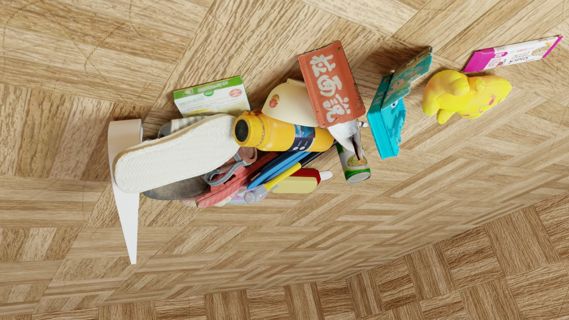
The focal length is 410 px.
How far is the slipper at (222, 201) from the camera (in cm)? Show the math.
Edge pixels: (181, 203), (246, 178)
Physical size parallel to the image plane ≈ 18.8 cm
Size in the image = √((246 - 181)² + (203 - 178)²) = 70 px
Depth = focal length · physical size / size in the image = 410 · 18.8 / 70 = 110.1 cm
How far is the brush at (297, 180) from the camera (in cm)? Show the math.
Edge pixels: (272, 191), (318, 171)
Physical size parallel to the image plane ≈ 15.0 cm
Size in the image = √((318 - 272)² + (191 - 171)²) = 50 px
Depth = focal length · physical size / size in the image = 410 · 15.0 / 50 = 123.0 cm
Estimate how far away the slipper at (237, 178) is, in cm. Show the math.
Edge pixels: (197, 206), (277, 152)
Physical size parallel to the image plane ≈ 24.3 cm
Size in the image = √((277 - 197)² + (206 - 152)²) = 97 px
Depth = focal length · physical size / size in the image = 410 · 24.3 / 97 = 102.7 cm
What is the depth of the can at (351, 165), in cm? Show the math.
Edge pixels: (338, 143), (351, 183)
Physical size parallel to the image plane ≈ 11.1 cm
Size in the image = √((351 - 338)² + (183 - 143)²) = 42 px
Depth = focal length · physical size / size in the image = 410 · 11.1 / 42 = 108.4 cm
